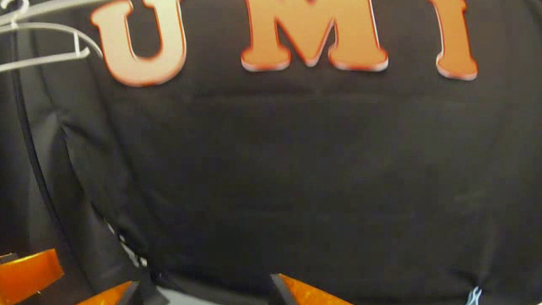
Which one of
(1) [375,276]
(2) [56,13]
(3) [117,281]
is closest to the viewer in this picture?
(2) [56,13]

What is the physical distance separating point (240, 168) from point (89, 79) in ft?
1.823

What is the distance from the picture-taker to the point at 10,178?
0.525m

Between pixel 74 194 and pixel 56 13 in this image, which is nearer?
pixel 56 13

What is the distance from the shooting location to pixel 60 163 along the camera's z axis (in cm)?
76.3

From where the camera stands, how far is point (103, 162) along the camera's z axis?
0.854 meters

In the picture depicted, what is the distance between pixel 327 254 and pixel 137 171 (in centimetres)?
69.3

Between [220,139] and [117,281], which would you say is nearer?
[220,139]

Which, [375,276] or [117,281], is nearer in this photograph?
[375,276]

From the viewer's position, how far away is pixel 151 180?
80.6 cm

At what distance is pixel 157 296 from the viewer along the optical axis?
1168 mm

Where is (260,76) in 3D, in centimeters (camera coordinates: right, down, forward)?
(-1.7, -19.5, 60.1)

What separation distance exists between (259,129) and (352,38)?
0.332m

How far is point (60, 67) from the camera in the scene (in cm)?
63.7

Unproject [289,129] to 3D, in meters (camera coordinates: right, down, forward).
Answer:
(0.045, -0.061, 0.650)

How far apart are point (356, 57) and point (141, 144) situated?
0.648 m

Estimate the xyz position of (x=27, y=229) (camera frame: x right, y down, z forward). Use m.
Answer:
(-0.758, 0.277, 0.576)

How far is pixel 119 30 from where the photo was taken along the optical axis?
0.573 metres

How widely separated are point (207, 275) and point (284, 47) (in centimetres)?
96.7

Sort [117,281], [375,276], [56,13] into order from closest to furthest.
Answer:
[56,13] → [375,276] → [117,281]

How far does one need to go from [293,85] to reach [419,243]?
25.19 inches

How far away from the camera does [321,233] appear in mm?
771

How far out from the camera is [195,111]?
66.7cm
